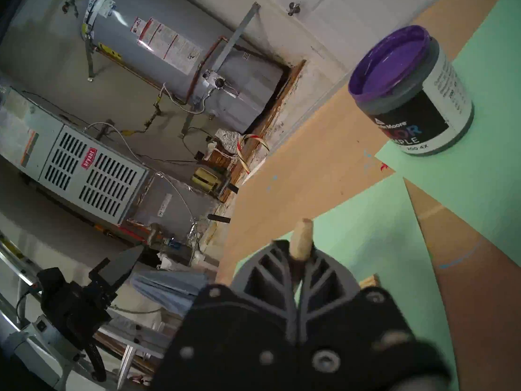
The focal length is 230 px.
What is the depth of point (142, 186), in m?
1.19
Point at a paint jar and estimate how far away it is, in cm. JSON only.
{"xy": [405, 84], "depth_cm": 13.6}
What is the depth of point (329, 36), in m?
1.33
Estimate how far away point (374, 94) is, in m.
0.15
